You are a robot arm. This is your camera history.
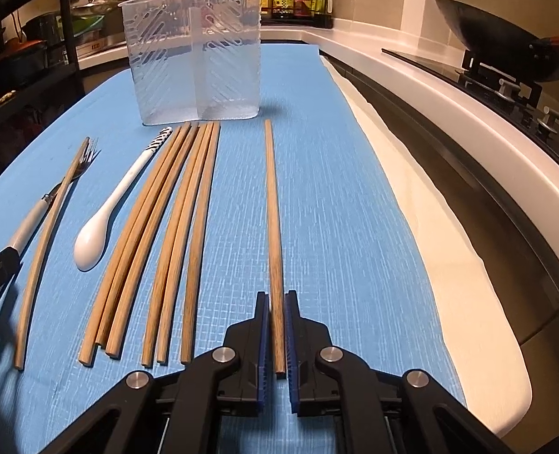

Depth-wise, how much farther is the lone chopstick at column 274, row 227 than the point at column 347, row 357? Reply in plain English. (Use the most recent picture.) The lone chopstick at column 274, row 227 is 3.7 in farther back.
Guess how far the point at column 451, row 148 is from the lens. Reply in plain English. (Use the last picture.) Close to 10.2 in.
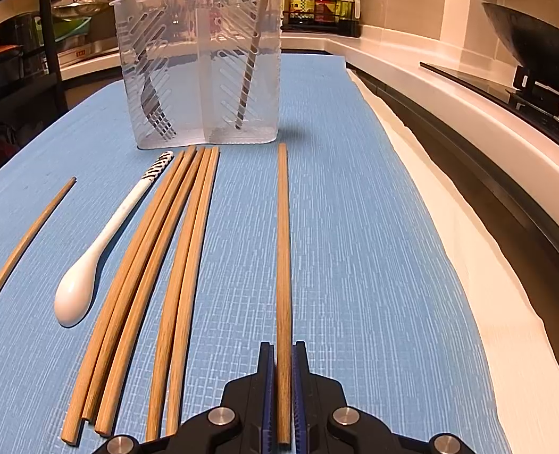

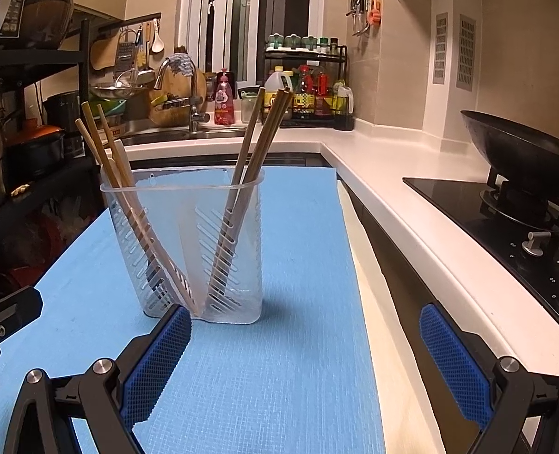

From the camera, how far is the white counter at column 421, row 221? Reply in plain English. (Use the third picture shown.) About 14.9 in.
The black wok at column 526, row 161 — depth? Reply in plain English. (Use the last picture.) That's 11.9 in.
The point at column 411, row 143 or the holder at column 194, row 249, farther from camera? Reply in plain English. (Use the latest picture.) The point at column 411, row 143, I'd say.
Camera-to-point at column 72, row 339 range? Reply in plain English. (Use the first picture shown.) Roughly 4.2 in.
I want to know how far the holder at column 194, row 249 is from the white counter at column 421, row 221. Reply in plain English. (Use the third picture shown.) It's about 12.4 in.
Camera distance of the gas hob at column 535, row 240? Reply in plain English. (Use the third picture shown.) Maybe 10.0 in.
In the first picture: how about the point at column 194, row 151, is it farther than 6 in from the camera yes
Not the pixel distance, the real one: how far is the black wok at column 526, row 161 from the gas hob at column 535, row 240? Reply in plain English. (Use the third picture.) Best guess: 5.4 in.
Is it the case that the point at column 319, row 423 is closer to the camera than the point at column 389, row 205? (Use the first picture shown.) yes
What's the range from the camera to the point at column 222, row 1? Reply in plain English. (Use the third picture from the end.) 7.8 in, roughly.
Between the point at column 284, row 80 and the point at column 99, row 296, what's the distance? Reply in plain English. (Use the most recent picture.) I get 46.2 in.
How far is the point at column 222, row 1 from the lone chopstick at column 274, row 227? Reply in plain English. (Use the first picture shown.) It's about 8.9 in.
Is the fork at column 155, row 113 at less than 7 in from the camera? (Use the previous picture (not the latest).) no
